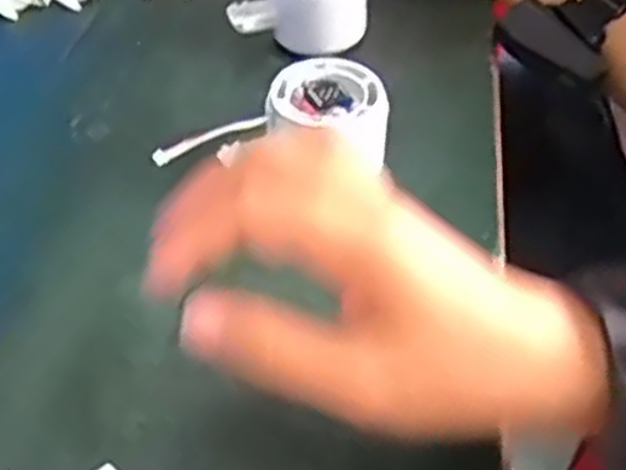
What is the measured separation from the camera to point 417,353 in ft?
0.91

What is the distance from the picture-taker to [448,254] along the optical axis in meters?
0.29

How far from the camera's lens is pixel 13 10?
22.13 inches

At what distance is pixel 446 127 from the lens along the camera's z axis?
50.5 cm

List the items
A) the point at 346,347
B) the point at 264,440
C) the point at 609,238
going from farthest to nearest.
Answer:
the point at 609,238 → the point at 264,440 → the point at 346,347

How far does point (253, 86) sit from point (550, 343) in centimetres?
28.4

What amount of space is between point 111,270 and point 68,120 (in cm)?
12.9

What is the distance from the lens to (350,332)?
0.910 feet

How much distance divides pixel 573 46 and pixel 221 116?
21.6cm

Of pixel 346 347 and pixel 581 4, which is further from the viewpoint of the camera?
pixel 581 4

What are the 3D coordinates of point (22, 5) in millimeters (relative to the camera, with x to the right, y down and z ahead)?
(-193, -152, 565)

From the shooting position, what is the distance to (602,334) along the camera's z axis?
0.950 ft

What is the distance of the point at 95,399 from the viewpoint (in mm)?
352

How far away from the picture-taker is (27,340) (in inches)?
14.50

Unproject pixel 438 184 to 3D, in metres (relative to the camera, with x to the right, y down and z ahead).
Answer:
(0.068, -0.028, 0.482)

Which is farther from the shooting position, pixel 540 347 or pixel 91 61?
pixel 91 61

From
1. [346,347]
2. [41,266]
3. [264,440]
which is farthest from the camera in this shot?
[41,266]

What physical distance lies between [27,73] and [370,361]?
0.34 m

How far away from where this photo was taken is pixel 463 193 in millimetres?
463

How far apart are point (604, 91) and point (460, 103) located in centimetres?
9.0

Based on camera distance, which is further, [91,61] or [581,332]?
[91,61]

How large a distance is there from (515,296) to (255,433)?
4.62 inches

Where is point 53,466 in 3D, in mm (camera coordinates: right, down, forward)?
(-97, 87, 328)
